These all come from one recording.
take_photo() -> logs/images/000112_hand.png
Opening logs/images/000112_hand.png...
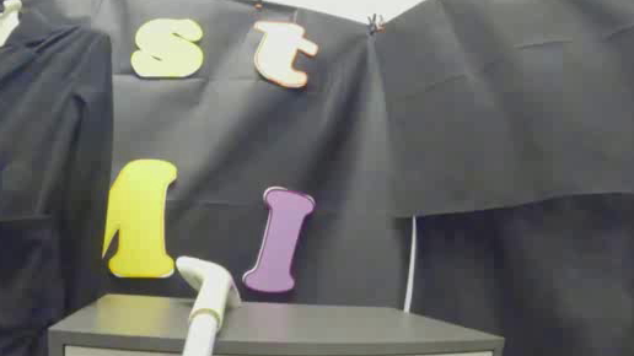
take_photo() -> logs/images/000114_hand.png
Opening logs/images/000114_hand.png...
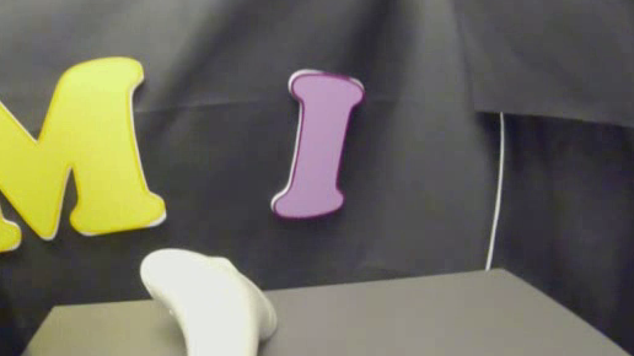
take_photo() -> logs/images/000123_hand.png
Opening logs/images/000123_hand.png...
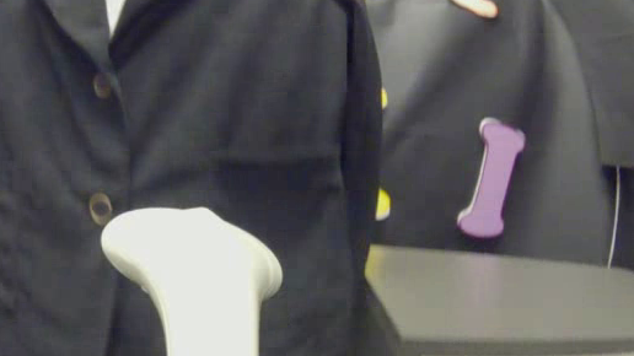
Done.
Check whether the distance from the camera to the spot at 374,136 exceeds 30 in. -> No.
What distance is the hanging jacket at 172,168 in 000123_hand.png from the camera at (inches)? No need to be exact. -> 12
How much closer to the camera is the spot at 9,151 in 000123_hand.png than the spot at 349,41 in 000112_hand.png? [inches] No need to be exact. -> 37
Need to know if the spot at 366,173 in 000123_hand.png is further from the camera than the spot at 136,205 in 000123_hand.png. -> Yes.
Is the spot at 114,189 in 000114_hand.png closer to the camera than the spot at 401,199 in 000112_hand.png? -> Yes.
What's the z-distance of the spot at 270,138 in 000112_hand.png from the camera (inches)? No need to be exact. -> 41
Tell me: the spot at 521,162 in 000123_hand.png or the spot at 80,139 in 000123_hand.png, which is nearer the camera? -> spot at 80,139 in 000123_hand.png
